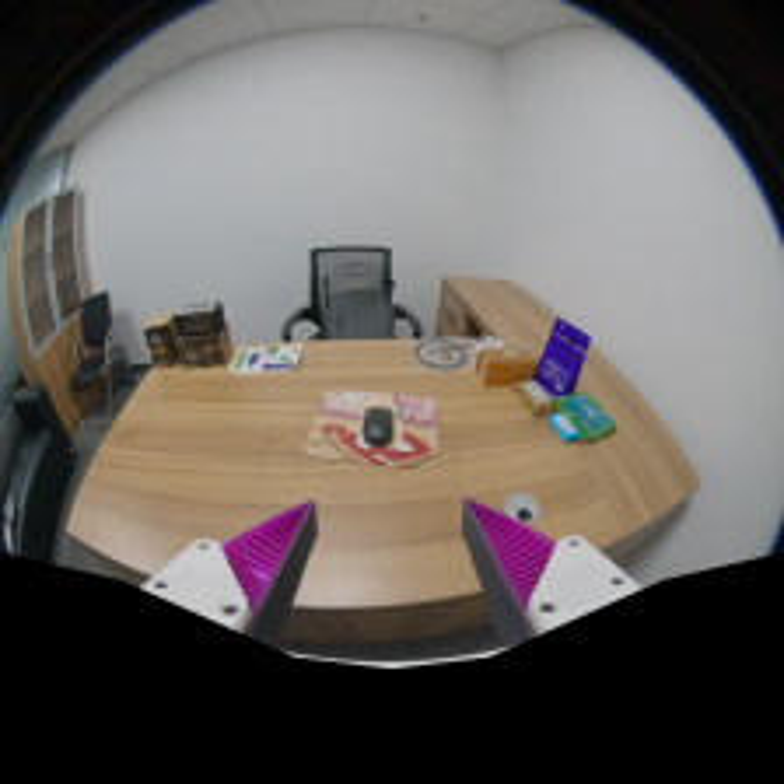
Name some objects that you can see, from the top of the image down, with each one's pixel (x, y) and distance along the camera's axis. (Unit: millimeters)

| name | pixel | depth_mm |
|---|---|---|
| black mesh office chair | [351, 285] | 1405 |
| black and brown box | [194, 320] | 686 |
| black and brown box | [162, 348] | 711 |
| black and brown box | [194, 351] | 728 |
| white and green booklet | [281, 355] | 832 |
| purple package | [561, 362] | 720 |
| small brown box | [498, 365] | 739 |
| small brown box | [533, 393] | 708 |
| green snack bag | [582, 411] | 661 |
| red and beige mouse pad | [337, 414] | 648 |
| black computer mouse | [376, 421] | 606 |
| blue packet | [558, 421] | 646 |

